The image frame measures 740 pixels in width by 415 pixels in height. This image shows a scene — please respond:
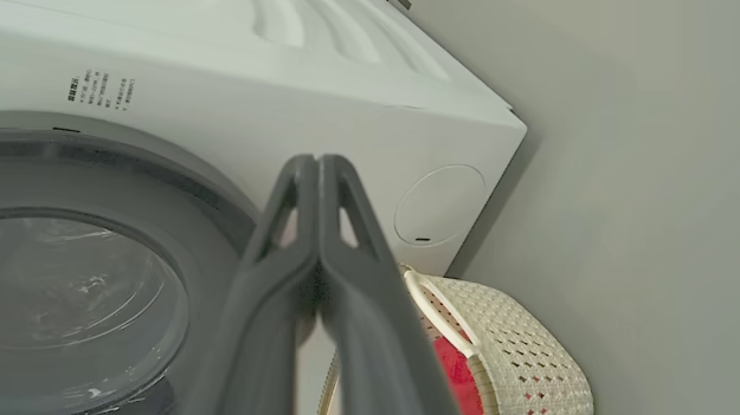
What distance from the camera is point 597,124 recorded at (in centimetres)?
60.4

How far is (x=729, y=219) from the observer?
0.479 metres

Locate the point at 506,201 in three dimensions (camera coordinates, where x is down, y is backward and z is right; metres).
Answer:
(-0.009, -0.686, 0.151)

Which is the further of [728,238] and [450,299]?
[450,299]

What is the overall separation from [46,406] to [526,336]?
52.1cm

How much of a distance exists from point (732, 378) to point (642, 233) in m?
0.133

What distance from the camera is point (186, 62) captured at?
418mm

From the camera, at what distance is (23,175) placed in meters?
0.388

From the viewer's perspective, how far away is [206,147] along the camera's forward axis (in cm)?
46.7

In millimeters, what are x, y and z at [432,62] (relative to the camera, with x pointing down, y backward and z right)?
(-165, -652, 67)

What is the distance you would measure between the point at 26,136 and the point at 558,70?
0.538 metres

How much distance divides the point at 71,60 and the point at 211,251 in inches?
7.54

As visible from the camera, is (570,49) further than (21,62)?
Yes

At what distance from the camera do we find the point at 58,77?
0.395m

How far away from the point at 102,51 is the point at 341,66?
21.1 centimetres

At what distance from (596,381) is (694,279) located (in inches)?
5.01

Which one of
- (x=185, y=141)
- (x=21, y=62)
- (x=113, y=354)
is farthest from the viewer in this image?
(x=113, y=354)

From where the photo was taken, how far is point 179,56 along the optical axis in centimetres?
41.5

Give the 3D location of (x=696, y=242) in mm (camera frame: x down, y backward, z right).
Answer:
(27, -498, 257)

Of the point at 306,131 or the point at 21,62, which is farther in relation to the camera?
the point at 306,131

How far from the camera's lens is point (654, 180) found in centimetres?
53.8

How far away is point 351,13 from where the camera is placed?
68.8cm

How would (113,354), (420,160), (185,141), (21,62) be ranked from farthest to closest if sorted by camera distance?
(113,354)
(420,160)
(185,141)
(21,62)
